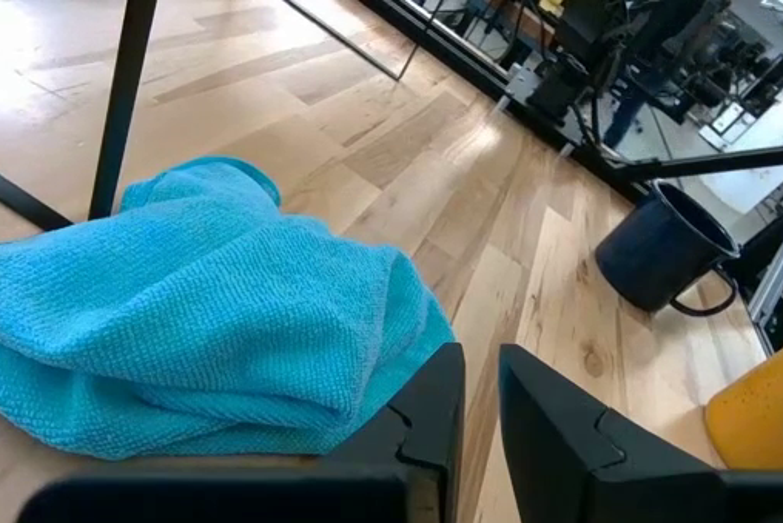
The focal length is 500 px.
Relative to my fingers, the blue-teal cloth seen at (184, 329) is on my left.
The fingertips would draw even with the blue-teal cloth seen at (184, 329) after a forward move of 4.8 cm.
